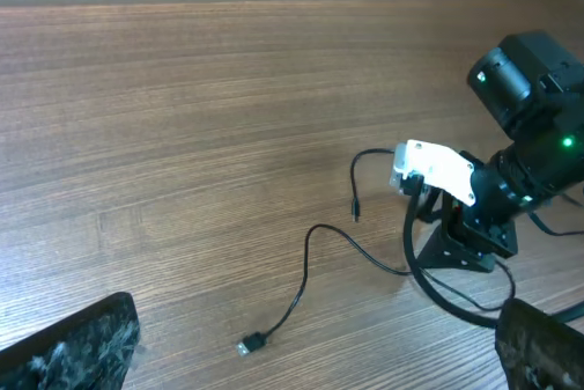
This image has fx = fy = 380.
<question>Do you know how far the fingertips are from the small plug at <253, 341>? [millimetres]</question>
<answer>approx 287 millimetres</answer>
